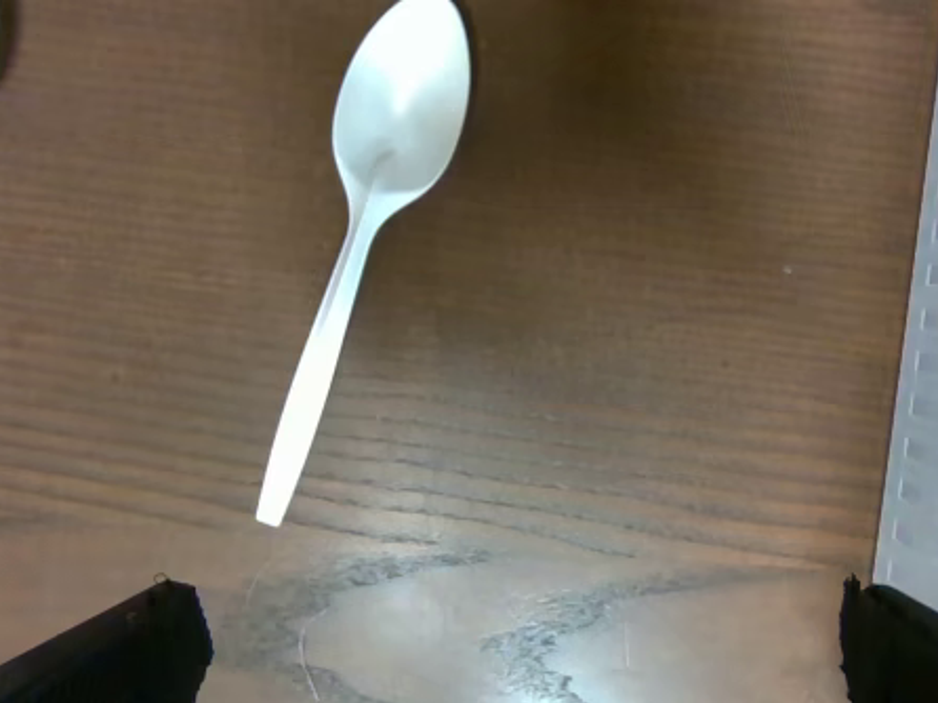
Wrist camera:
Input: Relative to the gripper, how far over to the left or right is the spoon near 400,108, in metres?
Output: That's 0.035 m to the left.
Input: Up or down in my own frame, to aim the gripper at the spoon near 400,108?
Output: Go up.
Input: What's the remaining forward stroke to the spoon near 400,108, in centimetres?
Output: Approx. 15.0 cm.
